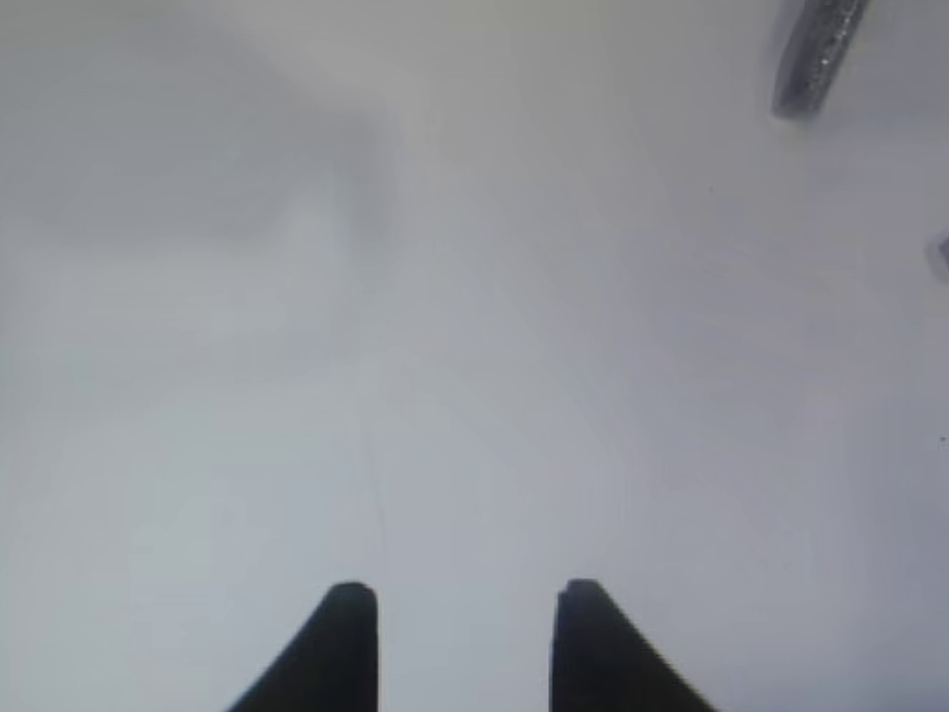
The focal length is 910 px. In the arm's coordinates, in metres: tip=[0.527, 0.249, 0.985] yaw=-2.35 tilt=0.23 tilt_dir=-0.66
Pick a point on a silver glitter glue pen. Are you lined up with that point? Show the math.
Silver glitter glue pen: at (801, 101)
Where the gripper would land: (476, 420)
Gap right in the image ~ 0.109 m
Gap up in the image ~ 0.112 m
Image right, in the arm's axes = (cos(yaw), sin(yaw)) = (cos(-2.35), sin(-2.35)) = (-0.703, -0.711)
Image up, in the arm's axes = (-sin(yaw), cos(yaw)) = (0.711, -0.703)
Move = gap right * image right + gap up * image up = 0.109 * (-0.703, -0.711) + 0.112 * (0.711, -0.703) = (0.003, -0.156) m
Goal = tip + move = (0.527, 0.249) + (0.003, -0.156) = (0.530, 0.093) m
Length of the move = sqrt(0.003**2 + (-0.156)**2) = 0.156 m
Lined up (within 0.02 m)? 0.156 >= 0.02, so no
